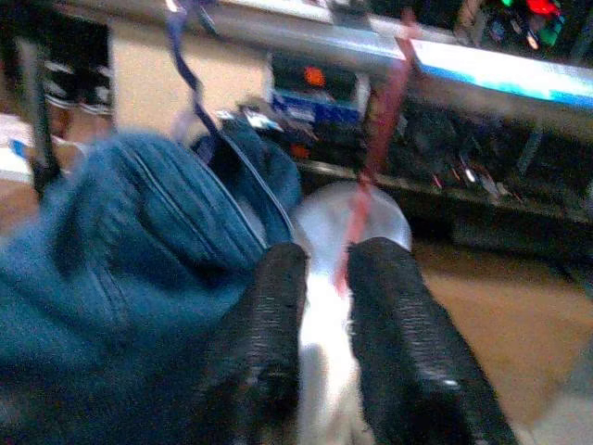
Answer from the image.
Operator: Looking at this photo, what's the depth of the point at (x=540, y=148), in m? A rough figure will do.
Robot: Around 0.78 m.
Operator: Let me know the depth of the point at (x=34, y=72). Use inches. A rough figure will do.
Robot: Around 16 in.
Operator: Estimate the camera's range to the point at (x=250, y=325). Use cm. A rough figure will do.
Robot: Around 7 cm.
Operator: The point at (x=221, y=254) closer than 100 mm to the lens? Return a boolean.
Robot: False
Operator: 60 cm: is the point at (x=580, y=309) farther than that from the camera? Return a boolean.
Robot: True
